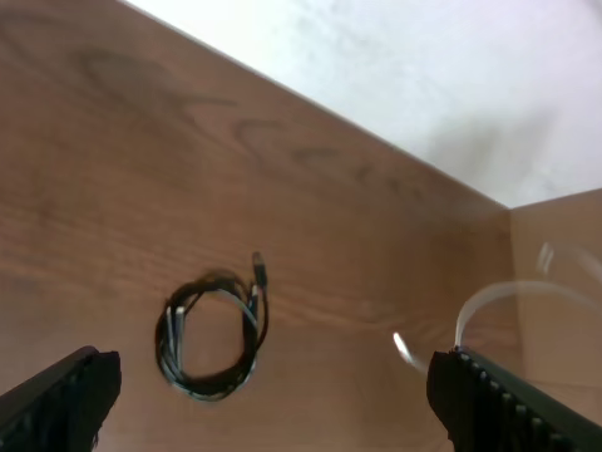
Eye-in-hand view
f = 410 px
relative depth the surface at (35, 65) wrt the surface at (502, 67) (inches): -6.7
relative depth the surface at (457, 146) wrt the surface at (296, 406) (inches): 9.7
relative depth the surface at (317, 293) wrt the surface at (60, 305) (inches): 8.5
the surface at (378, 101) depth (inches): 26.0
